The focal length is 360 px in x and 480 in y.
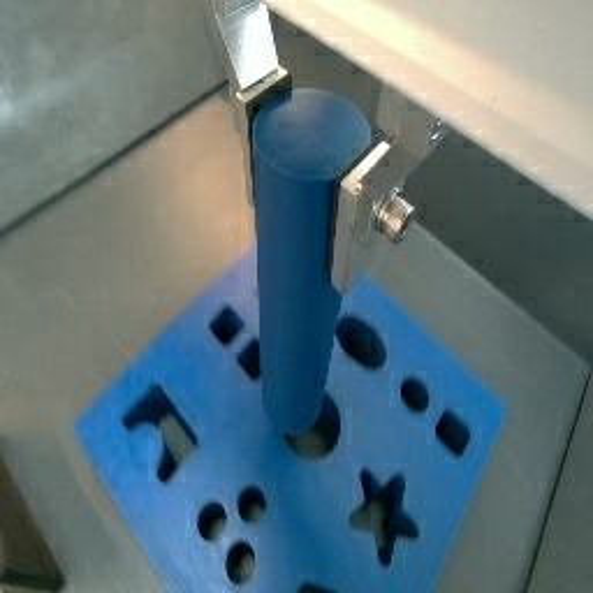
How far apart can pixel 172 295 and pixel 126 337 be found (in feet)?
0.170

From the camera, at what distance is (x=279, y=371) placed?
0.568 ft

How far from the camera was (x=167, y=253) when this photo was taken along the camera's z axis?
1.252ft

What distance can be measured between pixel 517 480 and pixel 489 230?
183mm

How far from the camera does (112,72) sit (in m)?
0.431

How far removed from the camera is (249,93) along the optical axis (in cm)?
12.2

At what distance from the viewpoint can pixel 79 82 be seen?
1.353 ft

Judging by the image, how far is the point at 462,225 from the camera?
0.390 metres

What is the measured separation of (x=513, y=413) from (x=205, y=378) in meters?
0.275

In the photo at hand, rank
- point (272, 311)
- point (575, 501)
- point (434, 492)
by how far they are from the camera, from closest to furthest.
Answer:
point (272, 311) < point (434, 492) < point (575, 501)

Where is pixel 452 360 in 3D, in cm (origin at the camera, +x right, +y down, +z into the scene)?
(13.1, 3.9, 28.9)

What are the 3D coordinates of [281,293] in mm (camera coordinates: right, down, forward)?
(-3, -1, 139)

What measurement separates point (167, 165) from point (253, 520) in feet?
1.059

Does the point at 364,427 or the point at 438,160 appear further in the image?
the point at 438,160

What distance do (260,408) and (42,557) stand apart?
0.166m

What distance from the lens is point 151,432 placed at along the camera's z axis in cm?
25.2

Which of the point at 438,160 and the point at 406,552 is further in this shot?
the point at 438,160

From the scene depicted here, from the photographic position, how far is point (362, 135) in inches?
4.70

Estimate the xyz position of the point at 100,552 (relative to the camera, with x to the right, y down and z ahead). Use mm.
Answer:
(-138, 141, 262)

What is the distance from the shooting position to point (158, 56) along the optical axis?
461 mm

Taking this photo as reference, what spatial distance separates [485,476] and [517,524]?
0.033m

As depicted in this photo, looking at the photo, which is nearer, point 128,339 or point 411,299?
point 128,339

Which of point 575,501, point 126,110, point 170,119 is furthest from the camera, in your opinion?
point 170,119
